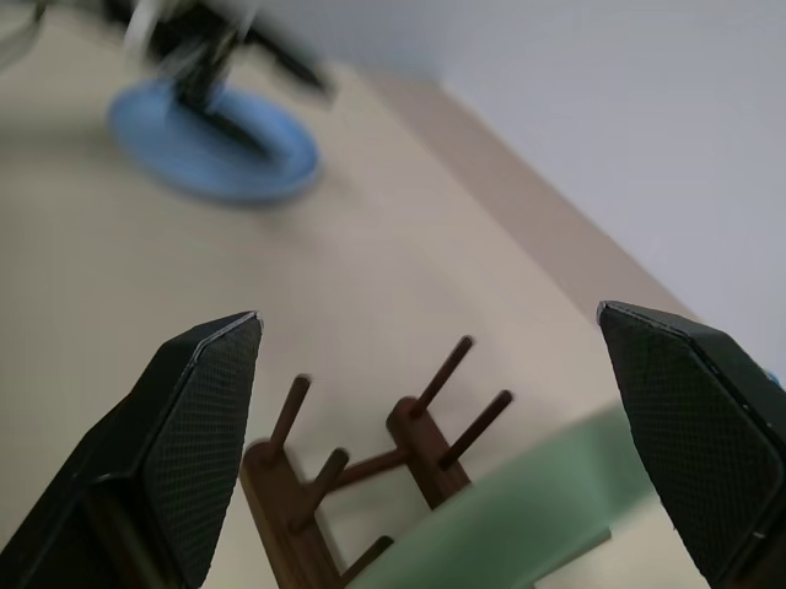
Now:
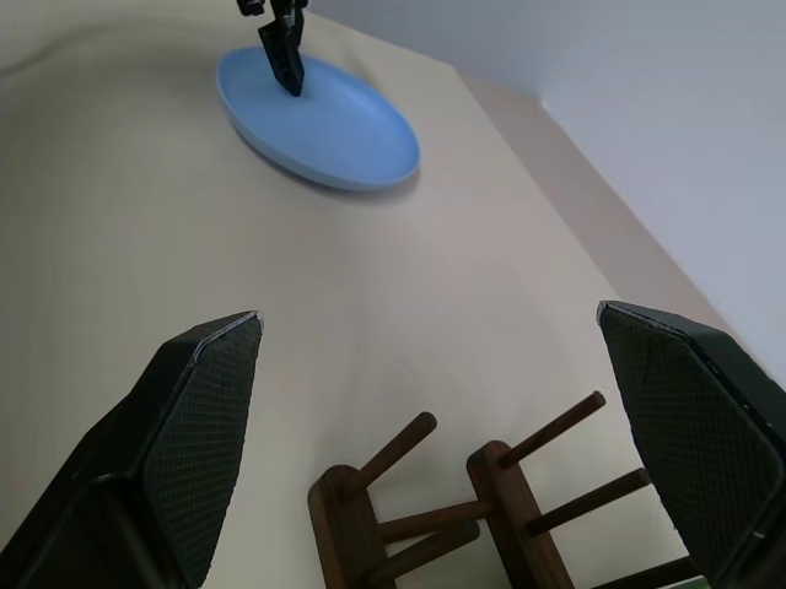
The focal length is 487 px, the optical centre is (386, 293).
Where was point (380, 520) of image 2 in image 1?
[305, 479]
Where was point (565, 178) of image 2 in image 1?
[469, 152]
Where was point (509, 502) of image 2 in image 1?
[422, 445]
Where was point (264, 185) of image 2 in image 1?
[169, 213]
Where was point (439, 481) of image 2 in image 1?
[360, 440]
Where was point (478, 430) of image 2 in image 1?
[394, 391]
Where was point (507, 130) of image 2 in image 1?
[408, 117]
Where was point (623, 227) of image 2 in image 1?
[529, 187]
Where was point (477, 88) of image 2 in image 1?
[375, 82]
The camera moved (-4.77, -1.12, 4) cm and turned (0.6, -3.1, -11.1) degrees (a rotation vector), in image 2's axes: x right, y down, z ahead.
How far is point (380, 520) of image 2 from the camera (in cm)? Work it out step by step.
Match in image 1: (305, 479)
Lens distortion: small
Without the rotation = (305, 479) rotated by (-0.6, 3.1, 11.1) degrees = (297, 467)
Parallax in x = 297 - 380 = -83 px
Pixels from centre = 297 - 386 = -89 px
Depth = (focal length · move right - pixels from centre · move ahead) / parallax = (487 · (-4.77) - (-89) · 4) / (-83) = (-2322.99 - (-356)) / (-83) = -1966.99 / (-83) = 23.7 cm
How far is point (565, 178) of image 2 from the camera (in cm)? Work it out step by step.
Match in image 1: (469, 152)
Lens distortion: small
Without the rotation = (469, 152) rotated by (-0.6, 3.1, 11.1) degrees = (521, 177)
Parallax in x = 521 - 565 = -44 px
Pixels from centre = 521 - 386 = 135 px
Depth = (focal length · move right - pixels from centre · move ahead) / parallax = (487 · (-4.77) - 135 · 4) / (-44) = (-2322.99 - 540) / (-44) = -2862.99 / (-44) = 65.1 cm
